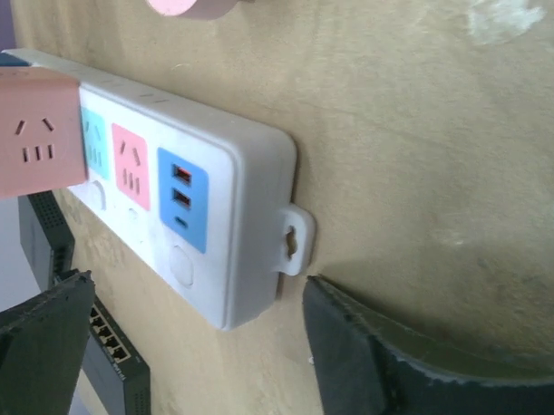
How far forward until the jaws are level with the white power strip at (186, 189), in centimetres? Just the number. 2.4
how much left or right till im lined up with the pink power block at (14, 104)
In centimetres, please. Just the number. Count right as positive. -9.1
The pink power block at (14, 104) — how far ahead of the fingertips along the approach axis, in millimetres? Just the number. 86
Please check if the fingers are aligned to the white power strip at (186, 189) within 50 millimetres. yes
